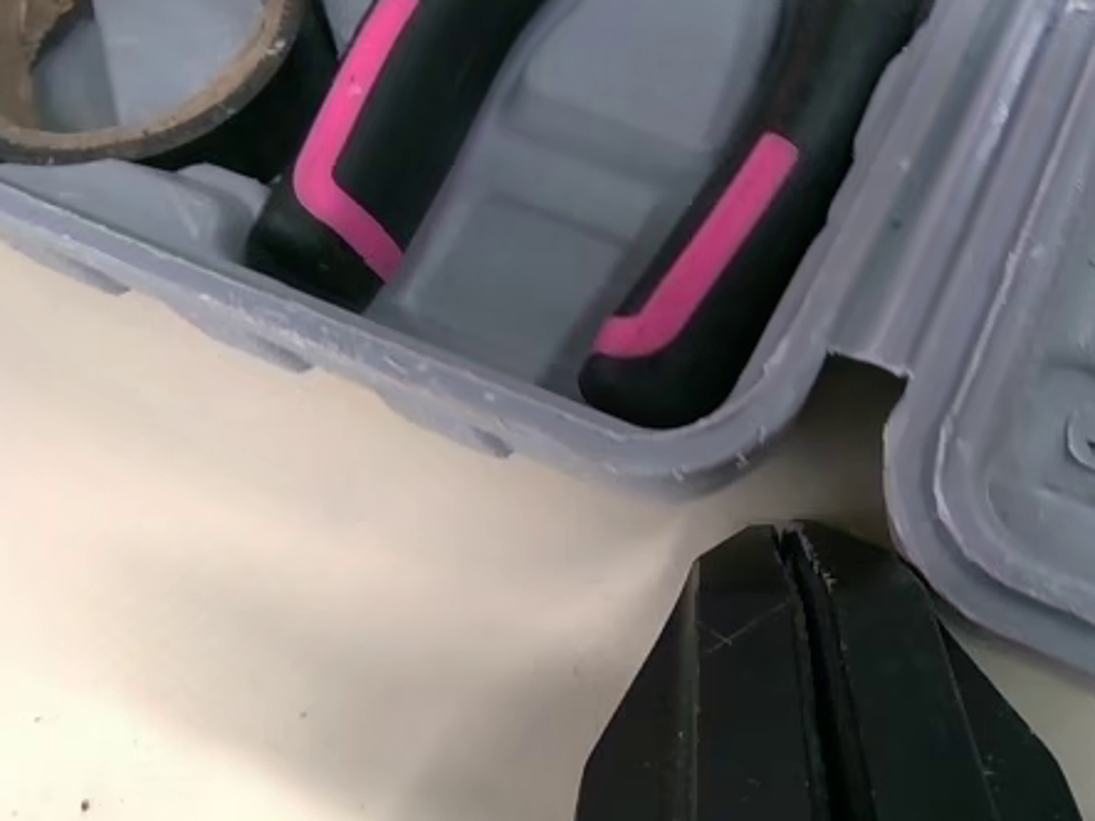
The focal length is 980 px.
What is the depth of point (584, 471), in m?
0.083
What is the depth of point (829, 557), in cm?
8.4
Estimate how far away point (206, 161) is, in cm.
10.3
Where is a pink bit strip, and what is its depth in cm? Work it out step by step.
Pixel: (638, 335)
Edges: (620, 357), (793, 147)
Apparent span = sqrt((793 - 620)^2 + (357 - 147)^2) = 272 px
True span ≈ 2.6 cm
Distance = focal length * true span / apparent span = 980 * 2.6 / 272 = 9.4 cm
